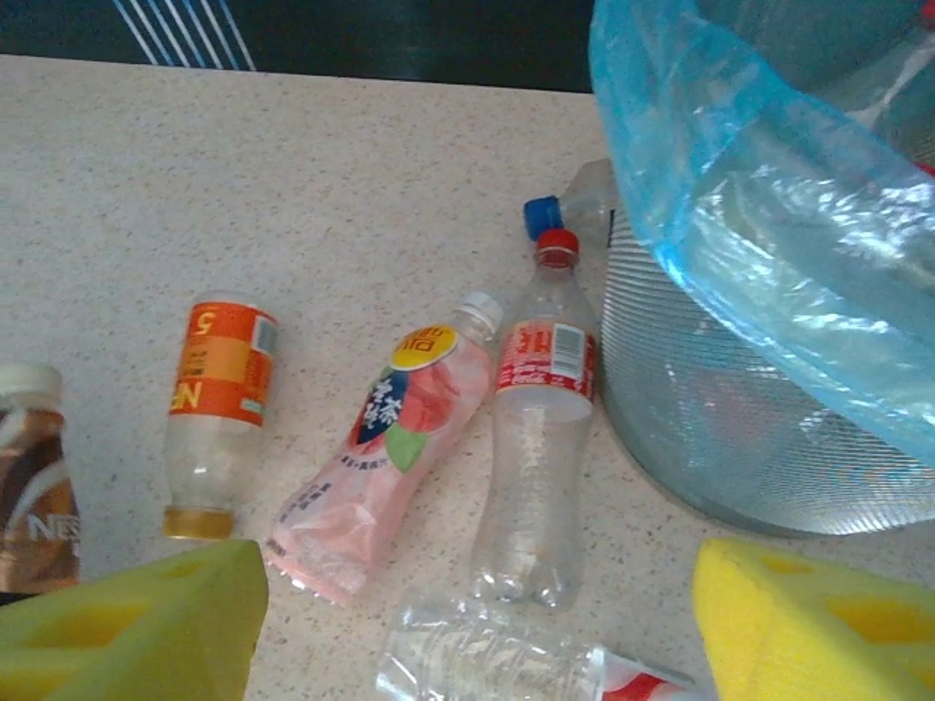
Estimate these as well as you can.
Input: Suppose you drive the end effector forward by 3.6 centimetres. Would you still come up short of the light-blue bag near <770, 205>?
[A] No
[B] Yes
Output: [B]
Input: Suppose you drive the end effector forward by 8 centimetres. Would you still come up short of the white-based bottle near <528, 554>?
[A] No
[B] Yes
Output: [B]
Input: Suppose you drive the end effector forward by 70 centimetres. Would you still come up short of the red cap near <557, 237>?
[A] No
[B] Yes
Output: [A]
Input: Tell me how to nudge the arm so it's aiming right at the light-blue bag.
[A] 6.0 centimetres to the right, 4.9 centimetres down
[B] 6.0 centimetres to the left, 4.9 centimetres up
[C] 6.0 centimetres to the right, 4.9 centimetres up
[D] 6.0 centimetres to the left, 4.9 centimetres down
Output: [C]
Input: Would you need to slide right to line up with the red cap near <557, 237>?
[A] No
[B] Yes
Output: [B]
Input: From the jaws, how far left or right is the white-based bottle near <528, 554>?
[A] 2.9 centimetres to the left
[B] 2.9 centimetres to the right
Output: [B]
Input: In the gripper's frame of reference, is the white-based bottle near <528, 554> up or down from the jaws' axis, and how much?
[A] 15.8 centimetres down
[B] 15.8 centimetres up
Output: [A]
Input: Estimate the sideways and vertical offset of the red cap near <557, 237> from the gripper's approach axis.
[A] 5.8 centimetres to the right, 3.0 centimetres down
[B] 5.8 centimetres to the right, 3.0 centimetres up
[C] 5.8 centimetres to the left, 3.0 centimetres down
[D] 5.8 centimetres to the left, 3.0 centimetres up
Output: [A]
